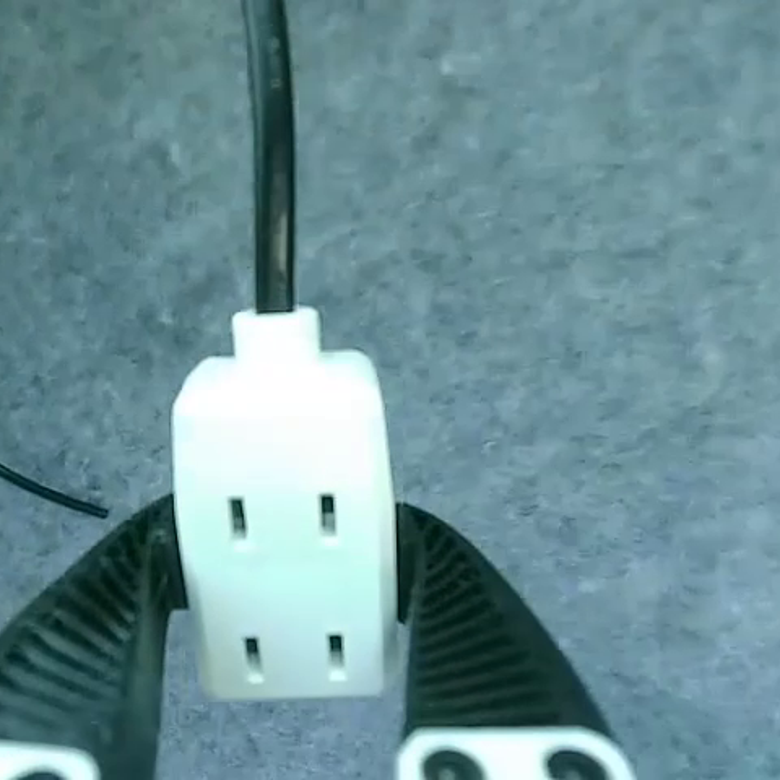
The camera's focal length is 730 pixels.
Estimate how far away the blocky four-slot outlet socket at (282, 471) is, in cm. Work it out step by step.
Actual span ≈ 6.1 cm
Edge pixels: (273, 314), (295, 697)
Apparent span = √((295 − 273)² + (697 − 314)²) = 384 px
Distance from the camera = focal length × actual span / apparent span = 730 × 6.1 / 384 = 11.6 cm
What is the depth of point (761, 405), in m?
0.198
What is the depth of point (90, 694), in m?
0.085
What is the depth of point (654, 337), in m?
0.200
